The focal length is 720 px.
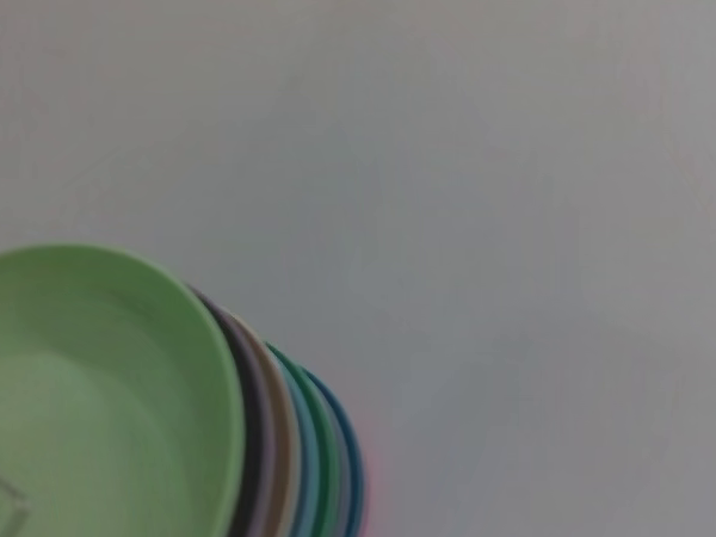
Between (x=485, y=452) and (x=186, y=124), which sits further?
(x=186, y=124)

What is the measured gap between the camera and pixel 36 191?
1.995ft

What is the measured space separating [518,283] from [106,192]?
337 millimetres

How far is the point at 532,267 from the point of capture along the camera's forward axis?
1.653 feet

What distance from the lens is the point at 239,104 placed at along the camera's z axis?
59.6 cm

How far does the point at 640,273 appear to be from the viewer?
486 mm

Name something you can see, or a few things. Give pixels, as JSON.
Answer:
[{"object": "plate", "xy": [81, 393]}]

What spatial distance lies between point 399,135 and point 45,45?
0.34m

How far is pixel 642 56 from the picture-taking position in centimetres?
52.9

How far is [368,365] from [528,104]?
0.744ft

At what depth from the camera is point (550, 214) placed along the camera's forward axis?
1.678 feet

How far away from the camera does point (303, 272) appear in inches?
21.30

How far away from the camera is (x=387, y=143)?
0.56 metres

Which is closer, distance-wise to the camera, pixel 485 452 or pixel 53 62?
pixel 485 452

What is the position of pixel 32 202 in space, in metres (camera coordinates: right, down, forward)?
(-0.269, -0.055, 0.606)

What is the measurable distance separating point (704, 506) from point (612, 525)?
5.5 cm

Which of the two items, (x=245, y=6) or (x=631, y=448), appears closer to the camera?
(x=631, y=448)

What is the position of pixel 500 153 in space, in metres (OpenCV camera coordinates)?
(0.105, -0.085, 0.533)
